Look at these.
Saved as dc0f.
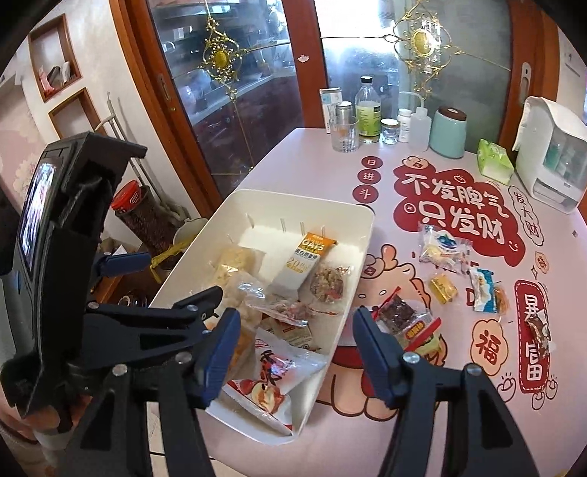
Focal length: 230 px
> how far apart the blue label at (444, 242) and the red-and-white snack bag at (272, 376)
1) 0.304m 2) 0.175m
1)
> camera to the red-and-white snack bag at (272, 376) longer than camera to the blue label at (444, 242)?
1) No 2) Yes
1)
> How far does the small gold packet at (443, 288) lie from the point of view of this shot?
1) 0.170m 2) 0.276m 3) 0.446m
2)
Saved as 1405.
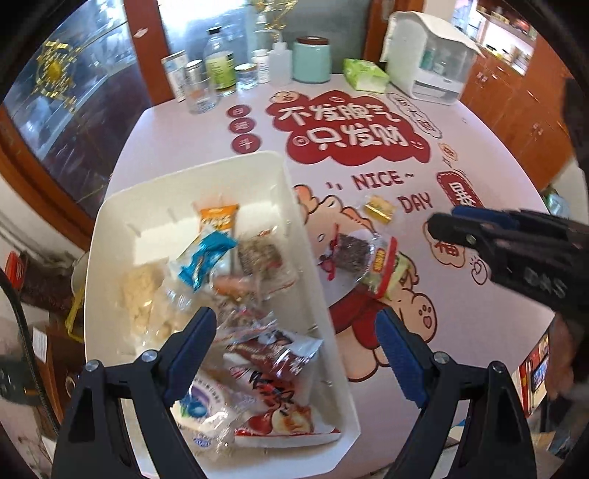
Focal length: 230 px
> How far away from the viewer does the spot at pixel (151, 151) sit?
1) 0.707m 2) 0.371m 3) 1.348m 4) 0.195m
2)
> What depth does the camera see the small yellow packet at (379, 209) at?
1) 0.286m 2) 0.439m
1)
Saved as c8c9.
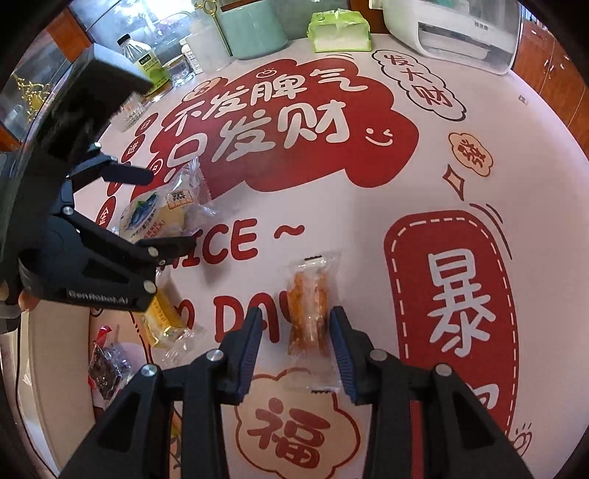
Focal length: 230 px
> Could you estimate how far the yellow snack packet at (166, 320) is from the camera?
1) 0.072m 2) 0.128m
2)
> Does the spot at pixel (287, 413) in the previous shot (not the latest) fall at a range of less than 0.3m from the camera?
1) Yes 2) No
1)
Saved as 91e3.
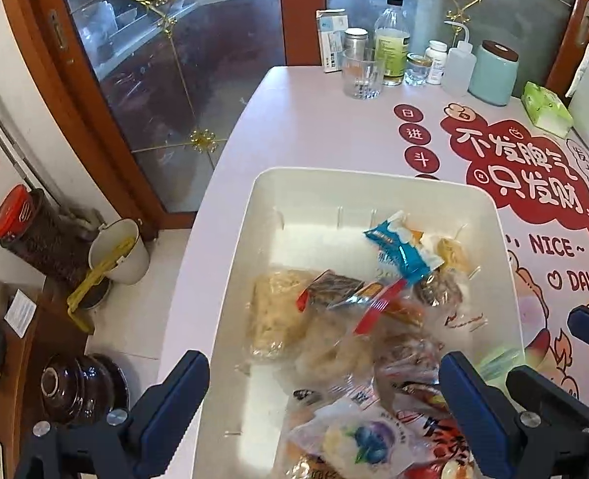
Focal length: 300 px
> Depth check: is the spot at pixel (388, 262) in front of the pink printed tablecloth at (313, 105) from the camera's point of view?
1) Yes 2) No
1)
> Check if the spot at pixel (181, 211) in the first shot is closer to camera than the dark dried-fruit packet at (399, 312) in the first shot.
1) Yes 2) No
2)
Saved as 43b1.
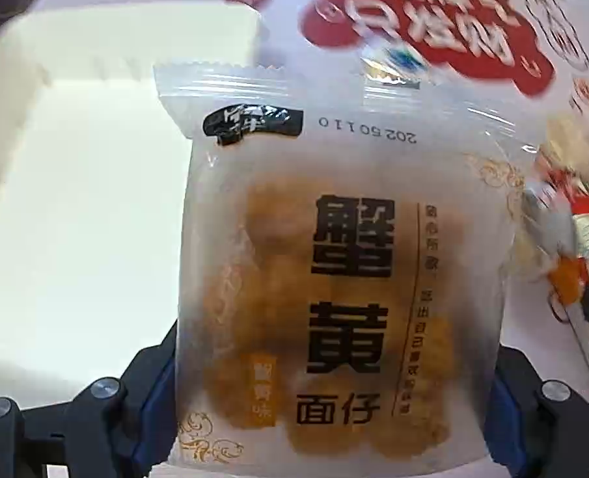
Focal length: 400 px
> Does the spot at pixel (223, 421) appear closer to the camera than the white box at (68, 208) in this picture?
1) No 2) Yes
2)
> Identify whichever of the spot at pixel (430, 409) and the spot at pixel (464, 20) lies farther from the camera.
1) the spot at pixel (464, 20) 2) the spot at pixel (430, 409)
1)
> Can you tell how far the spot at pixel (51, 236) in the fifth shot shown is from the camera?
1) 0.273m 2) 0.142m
1)
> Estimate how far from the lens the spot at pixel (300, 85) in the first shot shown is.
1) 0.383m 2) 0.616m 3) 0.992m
2)
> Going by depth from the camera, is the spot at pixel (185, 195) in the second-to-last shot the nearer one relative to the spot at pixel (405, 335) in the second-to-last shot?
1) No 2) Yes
1)
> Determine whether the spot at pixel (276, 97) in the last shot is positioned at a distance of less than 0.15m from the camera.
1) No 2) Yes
2)
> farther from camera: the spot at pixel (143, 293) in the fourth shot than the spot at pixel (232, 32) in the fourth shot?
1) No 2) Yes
2)
